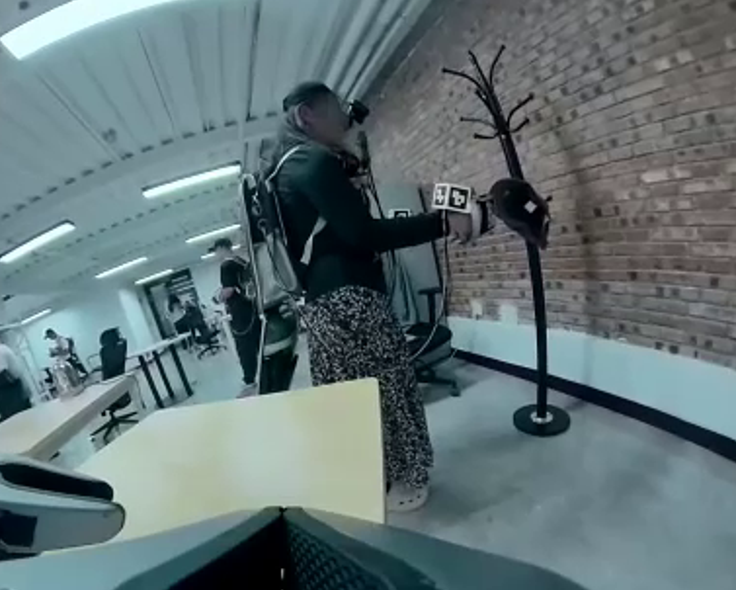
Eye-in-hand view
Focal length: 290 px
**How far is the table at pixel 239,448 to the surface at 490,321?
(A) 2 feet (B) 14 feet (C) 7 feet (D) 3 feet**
(C) 7 feet

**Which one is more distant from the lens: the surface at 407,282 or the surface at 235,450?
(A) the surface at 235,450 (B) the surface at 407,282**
(B) the surface at 407,282

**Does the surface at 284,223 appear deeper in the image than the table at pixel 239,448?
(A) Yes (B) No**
(A) Yes

